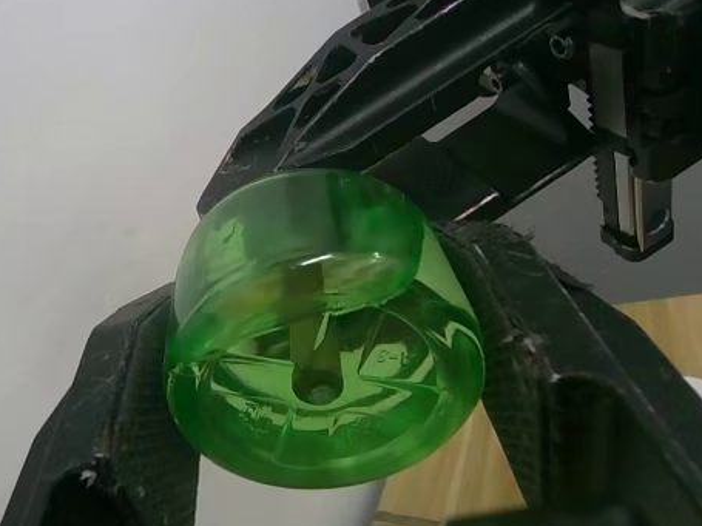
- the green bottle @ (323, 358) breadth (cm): 4.0
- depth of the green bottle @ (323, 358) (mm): 84
